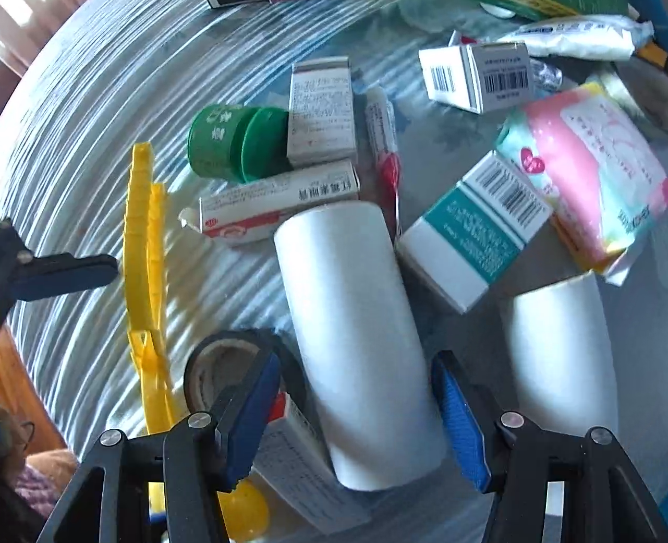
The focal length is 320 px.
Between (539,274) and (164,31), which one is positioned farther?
(164,31)

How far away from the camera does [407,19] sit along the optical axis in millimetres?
172

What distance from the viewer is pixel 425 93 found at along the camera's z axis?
0.157 meters

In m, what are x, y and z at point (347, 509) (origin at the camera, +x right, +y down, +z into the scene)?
(0.004, 0.098, 0.107)

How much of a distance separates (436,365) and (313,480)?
0.064 metres

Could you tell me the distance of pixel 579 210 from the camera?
101 millimetres

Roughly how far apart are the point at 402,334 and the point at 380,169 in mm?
80

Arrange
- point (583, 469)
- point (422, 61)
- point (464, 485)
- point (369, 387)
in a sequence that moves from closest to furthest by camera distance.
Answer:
point (583, 469) < point (369, 387) < point (464, 485) < point (422, 61)

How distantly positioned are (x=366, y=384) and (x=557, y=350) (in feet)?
0.215

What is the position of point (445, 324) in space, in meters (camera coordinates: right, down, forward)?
(0.048, 0.023, 0.131)

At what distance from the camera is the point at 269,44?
18.3cm

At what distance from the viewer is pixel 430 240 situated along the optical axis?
0.106 meters

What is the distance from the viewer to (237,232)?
13.7 cm

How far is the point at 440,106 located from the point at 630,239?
119 mm

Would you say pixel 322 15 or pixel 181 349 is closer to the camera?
pixel 181 349

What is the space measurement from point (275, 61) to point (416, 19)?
0.104 metres

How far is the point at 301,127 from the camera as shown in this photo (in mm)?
129

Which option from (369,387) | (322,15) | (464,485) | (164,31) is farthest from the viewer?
(164,31)

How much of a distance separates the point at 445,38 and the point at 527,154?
0.119m

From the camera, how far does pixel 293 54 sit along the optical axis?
0.579ft

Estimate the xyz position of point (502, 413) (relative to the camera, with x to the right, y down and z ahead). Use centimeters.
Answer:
(4.5, 3.9, 7.3)

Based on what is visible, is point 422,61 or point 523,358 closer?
point 523,358

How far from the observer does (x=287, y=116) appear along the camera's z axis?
13.3 cm
